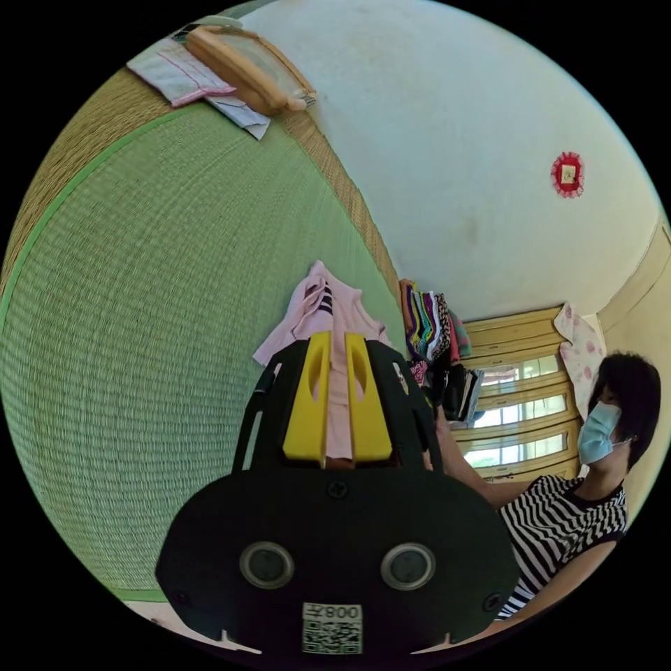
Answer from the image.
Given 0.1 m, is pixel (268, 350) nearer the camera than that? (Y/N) N
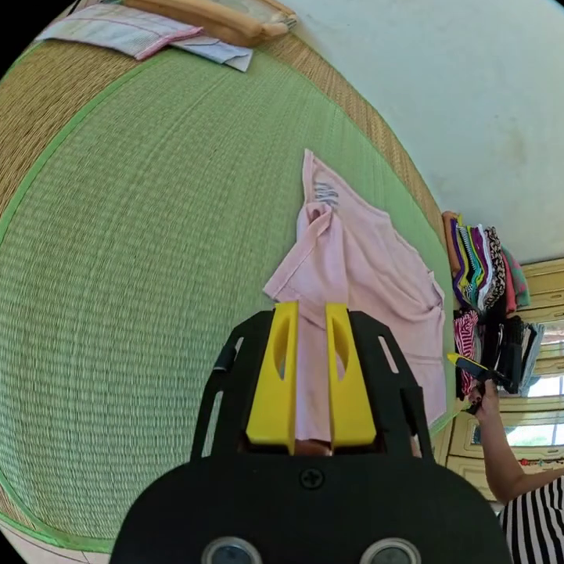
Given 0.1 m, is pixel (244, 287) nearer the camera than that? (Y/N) N
